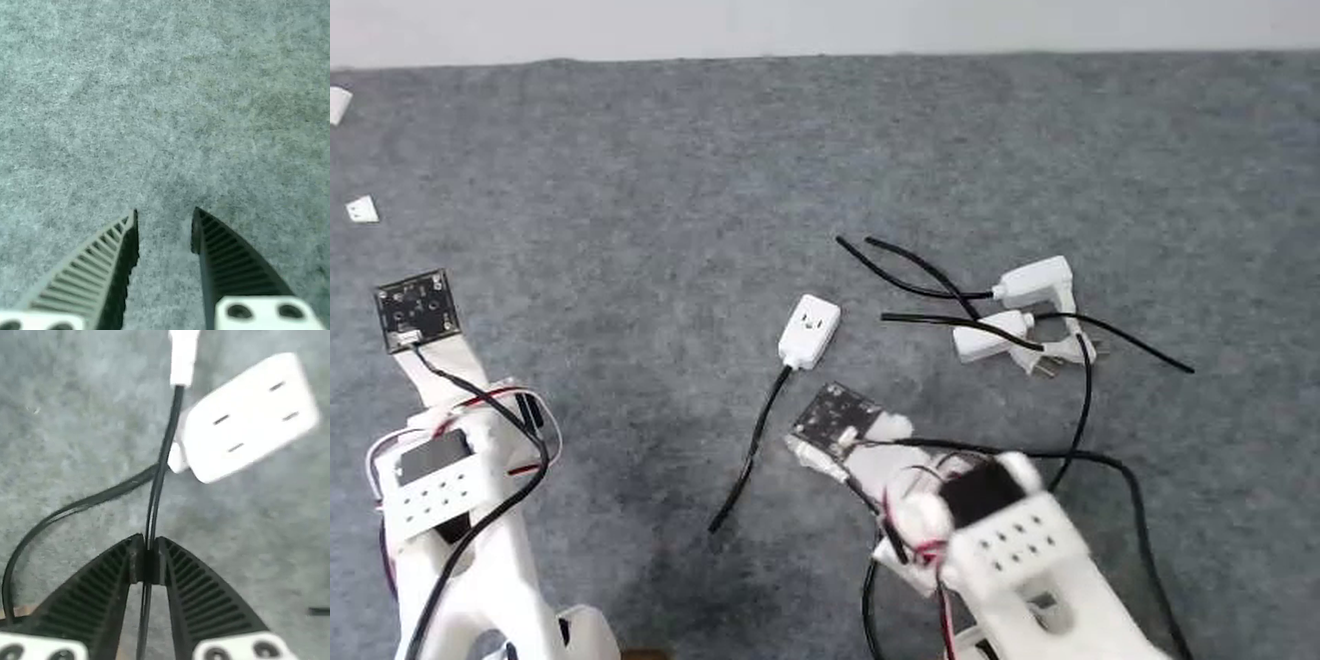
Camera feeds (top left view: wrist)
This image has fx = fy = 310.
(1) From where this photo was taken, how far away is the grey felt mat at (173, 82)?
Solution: 17.5 cm
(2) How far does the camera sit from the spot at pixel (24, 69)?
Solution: 17.8 cm
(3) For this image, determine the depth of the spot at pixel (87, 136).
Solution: 17.1 cm
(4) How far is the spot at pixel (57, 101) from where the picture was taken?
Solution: 17.5 cm
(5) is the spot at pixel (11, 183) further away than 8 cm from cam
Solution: yep
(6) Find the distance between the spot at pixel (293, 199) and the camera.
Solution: 16.3 cm
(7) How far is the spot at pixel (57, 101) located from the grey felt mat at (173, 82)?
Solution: 6.5 cm
